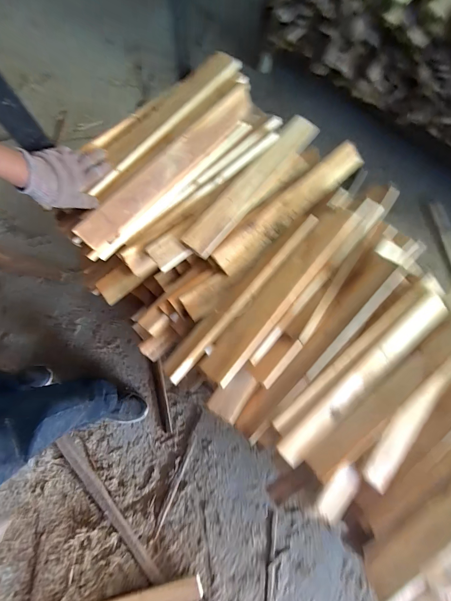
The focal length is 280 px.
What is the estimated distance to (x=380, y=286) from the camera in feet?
2.006

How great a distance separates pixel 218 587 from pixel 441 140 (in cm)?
183.6

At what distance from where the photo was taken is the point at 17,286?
1.123m

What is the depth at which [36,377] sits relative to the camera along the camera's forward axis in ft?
3.372

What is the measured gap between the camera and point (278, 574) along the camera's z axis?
3.116ft

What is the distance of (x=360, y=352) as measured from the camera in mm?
609

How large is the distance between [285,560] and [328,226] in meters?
1.106

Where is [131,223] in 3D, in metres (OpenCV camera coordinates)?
(-0.214, -0.175, 0.640)

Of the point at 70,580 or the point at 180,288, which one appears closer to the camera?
the point at 180,288

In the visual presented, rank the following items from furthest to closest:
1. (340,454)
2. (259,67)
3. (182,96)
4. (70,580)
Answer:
(259,67) → (70,580) → (182,96) → (340,454)

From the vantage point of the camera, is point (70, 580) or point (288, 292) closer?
point (288, 292)

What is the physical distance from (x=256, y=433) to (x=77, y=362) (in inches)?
30.70

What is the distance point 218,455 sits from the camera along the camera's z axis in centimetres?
102.4

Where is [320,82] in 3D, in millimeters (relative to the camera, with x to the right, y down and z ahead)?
(396, -912, 1170)

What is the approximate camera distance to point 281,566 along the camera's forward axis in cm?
95.3

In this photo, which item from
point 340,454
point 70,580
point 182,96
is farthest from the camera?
point 70,580

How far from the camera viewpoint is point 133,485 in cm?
99.7

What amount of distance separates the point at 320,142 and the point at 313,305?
3.657 ft

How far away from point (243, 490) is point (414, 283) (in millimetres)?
889

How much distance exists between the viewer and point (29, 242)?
1.141 m

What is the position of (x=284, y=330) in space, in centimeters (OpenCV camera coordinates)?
(12.9, 6.4, 60.8)

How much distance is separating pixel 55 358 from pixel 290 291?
0.934 metres
